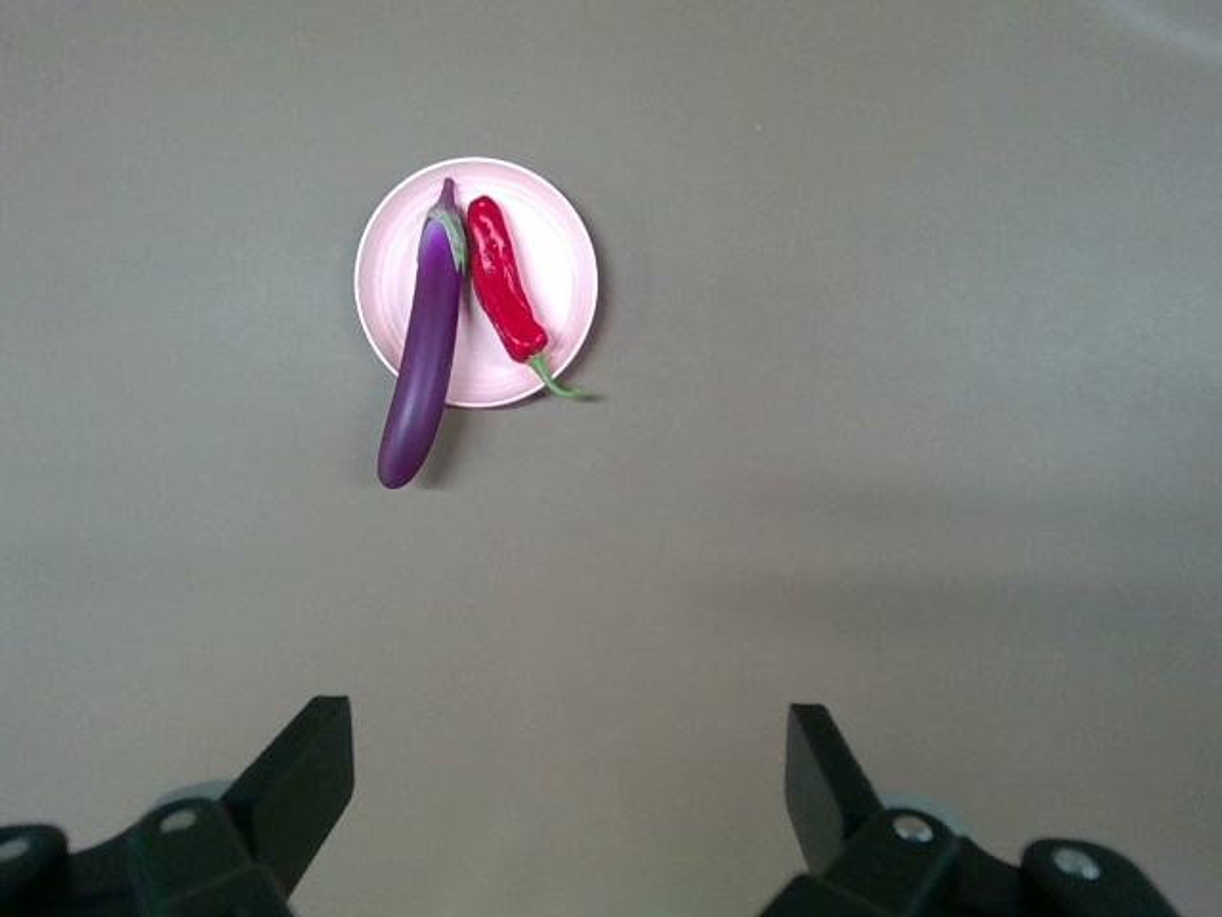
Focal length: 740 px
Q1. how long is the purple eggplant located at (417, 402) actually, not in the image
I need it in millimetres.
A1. About 237 mm.

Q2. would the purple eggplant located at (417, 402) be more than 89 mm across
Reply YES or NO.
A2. NO.

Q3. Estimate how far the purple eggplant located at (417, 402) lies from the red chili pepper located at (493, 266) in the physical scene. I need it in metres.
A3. About 0.125 m.

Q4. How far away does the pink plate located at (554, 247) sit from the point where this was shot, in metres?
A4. About 0.612 m.

